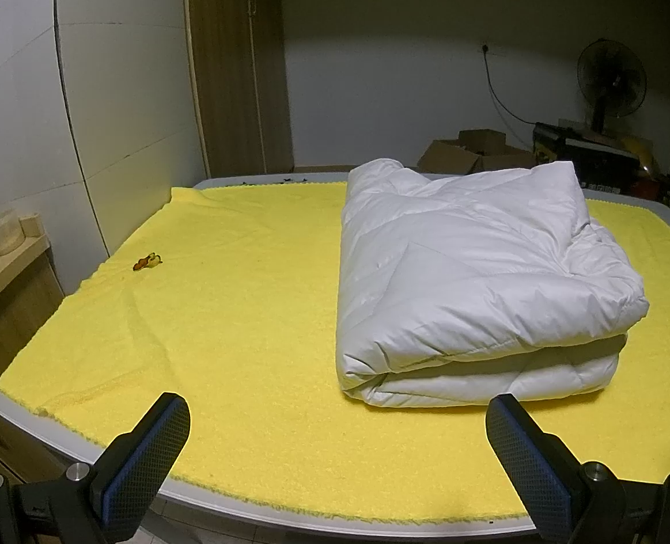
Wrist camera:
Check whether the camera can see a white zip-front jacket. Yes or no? no
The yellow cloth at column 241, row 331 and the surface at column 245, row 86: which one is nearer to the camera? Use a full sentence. Checking the yellow cloth at column 241, row 331 against the surface at column 245, row 86, the one with less depth is the yellow cloth at column 241, row 331.
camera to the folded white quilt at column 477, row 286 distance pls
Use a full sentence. The folded white quilt at column 477, row 286 sits 0.260 m from the camera.
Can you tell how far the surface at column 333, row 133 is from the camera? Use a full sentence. The surface at column 333, row 133 has a depth from the camera of 2.193 m.
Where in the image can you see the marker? I can't see the marker here.
